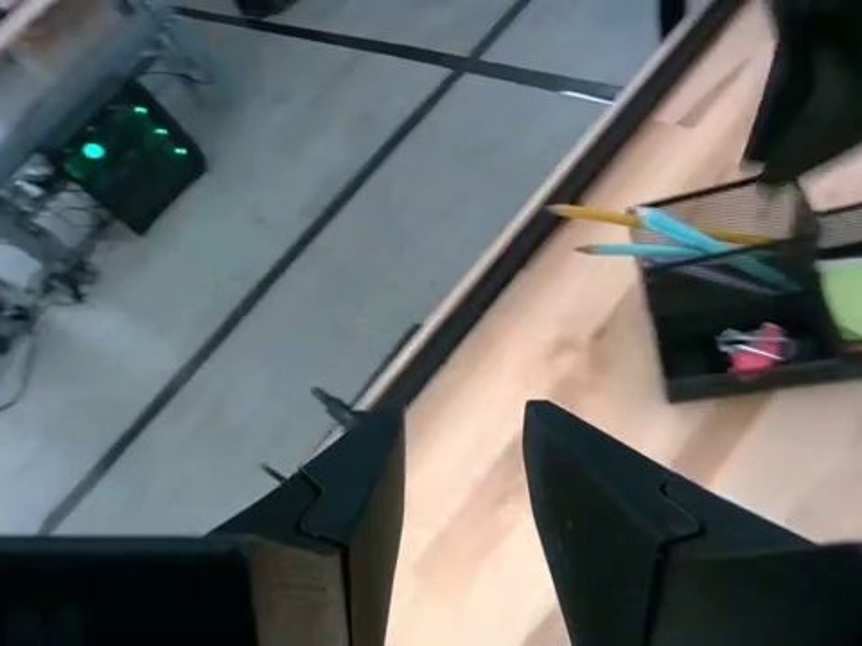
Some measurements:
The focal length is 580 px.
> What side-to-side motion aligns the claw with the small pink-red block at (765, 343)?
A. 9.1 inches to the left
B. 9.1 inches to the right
B. 9.1 inches to the right
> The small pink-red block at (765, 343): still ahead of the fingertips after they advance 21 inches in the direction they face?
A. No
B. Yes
A. No
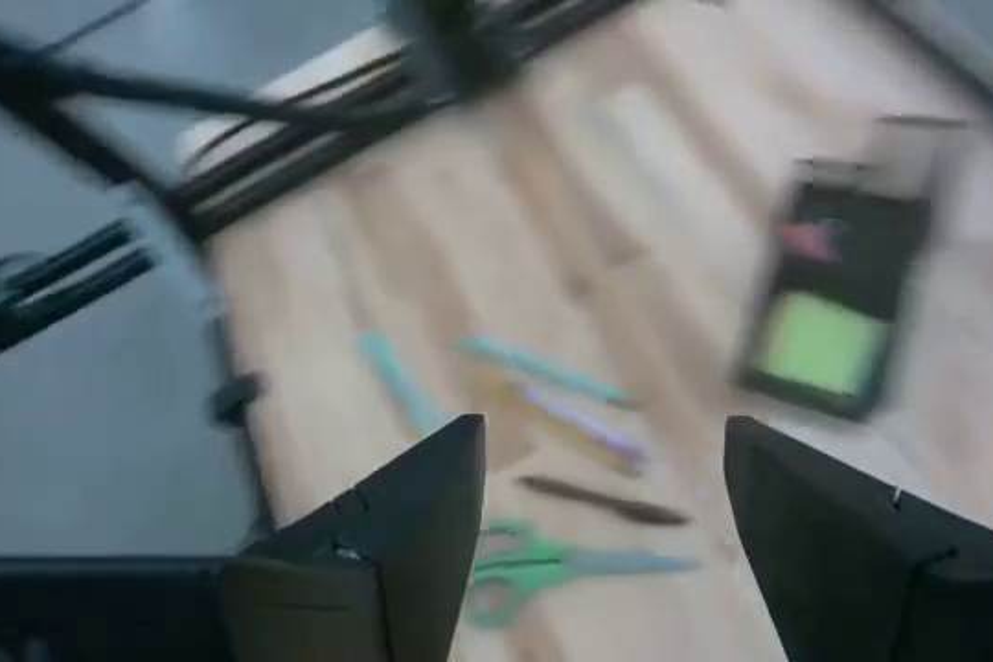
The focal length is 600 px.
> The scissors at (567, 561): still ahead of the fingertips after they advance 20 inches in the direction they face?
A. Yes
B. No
B. No
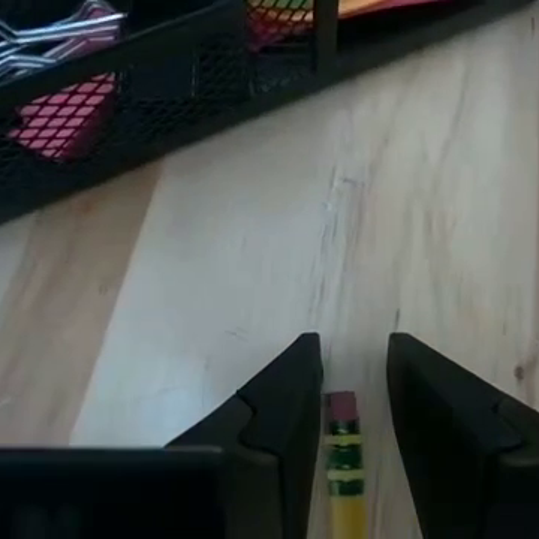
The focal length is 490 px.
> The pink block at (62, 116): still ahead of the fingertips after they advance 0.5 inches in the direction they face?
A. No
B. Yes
B. Yes
